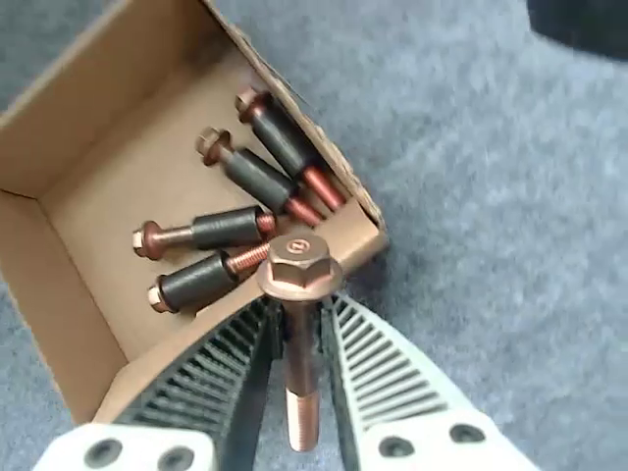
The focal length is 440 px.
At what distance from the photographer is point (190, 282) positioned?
218mm

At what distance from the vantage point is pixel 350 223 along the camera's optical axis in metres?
0.182

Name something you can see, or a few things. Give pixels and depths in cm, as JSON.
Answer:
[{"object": "bare copper bolt", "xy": [299, 270], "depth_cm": 11.4}]

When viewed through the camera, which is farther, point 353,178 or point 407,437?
point 353,178

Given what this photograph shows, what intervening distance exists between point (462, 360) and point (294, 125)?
13.6 cm

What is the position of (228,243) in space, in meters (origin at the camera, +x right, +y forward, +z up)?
(-0.043, 0.220, -0.004)

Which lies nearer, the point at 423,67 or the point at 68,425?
the point at 423,67

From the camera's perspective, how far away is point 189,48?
23.9 centimetres

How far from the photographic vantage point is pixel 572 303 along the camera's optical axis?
193mm

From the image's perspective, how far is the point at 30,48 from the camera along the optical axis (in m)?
0.275

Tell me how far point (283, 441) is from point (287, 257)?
0.454ft

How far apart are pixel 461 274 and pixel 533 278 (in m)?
0.030

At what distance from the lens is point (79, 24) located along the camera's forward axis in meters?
0.267

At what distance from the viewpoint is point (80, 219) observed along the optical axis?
0.255 m

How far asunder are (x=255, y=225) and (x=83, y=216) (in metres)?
0.112

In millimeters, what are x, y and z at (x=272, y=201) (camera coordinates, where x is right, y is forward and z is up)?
(-20, 214, 16)

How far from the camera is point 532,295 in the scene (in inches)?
7.77

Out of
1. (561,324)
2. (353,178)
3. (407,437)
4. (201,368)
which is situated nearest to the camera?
(407,437)
